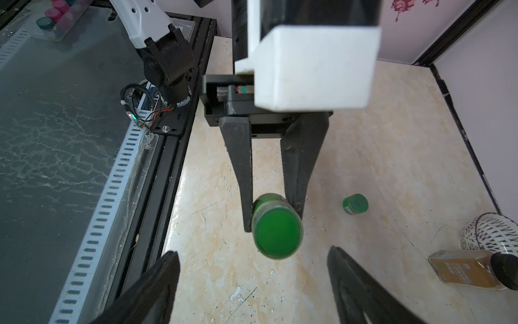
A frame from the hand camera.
Prompt: Left or right: which way must the jaws travel to line up with the green jar @ (278, 231)?
[A] right
[B] left
Response: A

Prompt: how far forward must the claw go to be level with the green jar @ (278, 231)
[A] 191 millimetres
[B] 43 millimetres
[C] 91 millimetres
[D] 21 millimetres
Response: D

